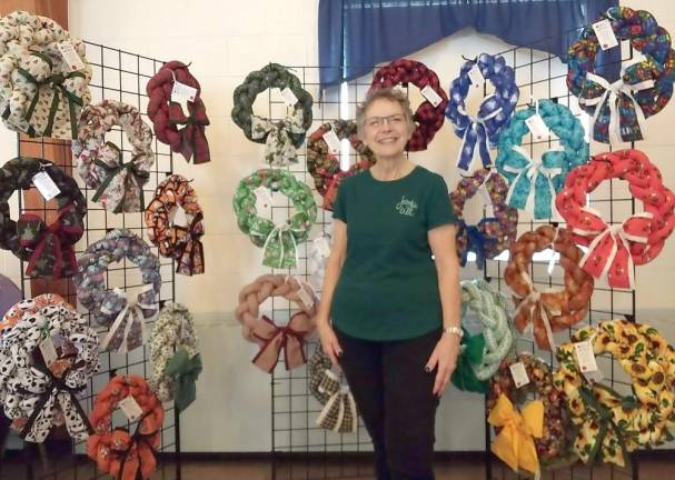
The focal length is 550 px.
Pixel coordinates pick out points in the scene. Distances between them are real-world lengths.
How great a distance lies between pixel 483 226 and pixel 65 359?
5.18ft

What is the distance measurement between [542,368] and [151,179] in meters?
1.91

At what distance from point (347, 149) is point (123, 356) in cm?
143

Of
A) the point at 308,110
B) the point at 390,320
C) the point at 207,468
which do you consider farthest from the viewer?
the point at 207,468

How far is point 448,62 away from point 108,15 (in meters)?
1.62

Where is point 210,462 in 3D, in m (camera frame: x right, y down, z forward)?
(-0.61, 1.08, 2.67)

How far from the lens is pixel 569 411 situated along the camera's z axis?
6.05ft

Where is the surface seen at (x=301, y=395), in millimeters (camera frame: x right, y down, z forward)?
(-170, 739, 2621)

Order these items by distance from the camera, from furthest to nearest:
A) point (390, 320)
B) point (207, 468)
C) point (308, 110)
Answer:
point (207, 468)
point (308, 110)
point (390, 320)

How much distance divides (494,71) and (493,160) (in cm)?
46

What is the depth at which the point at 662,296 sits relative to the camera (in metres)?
2.51

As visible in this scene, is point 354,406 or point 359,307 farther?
point 354,406

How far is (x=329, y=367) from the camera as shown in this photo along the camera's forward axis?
227cm

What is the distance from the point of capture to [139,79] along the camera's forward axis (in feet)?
8.42

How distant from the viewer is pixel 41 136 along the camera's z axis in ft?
6.08

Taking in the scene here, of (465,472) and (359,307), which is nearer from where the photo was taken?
(359,307)

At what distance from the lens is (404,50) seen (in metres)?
2.46

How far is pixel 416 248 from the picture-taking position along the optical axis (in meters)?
1.55

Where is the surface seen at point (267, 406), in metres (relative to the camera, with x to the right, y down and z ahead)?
(-0.34, 0.80, 2.66)

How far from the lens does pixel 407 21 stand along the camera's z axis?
8.04 feet

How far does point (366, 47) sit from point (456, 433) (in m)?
1.84

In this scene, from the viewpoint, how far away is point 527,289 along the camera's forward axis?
77.5 inches

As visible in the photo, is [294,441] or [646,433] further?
[294,441]
